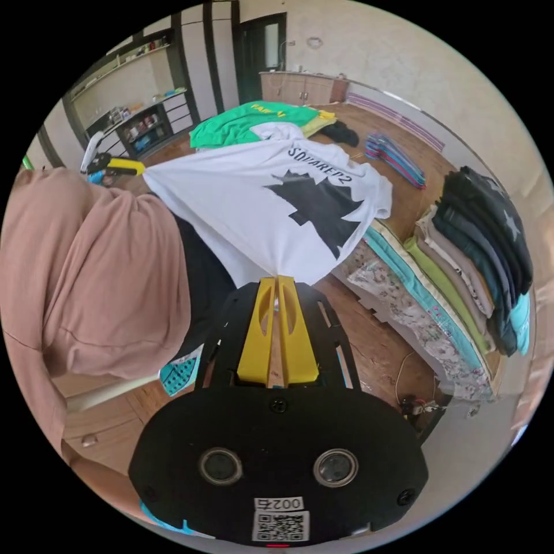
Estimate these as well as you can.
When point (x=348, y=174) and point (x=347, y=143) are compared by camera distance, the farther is point (x=347, y=143).
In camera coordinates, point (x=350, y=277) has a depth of 74.7 cm.
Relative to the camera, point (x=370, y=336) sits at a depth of 97.7 cm.
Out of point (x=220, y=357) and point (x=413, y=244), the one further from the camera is point (x=413, y=244).
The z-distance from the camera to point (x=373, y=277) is 64.5 cm.
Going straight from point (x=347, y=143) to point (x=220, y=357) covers 114.2 cm.
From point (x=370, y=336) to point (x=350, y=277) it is 55.2 cm.
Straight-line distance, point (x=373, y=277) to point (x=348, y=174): 46.4 cm.
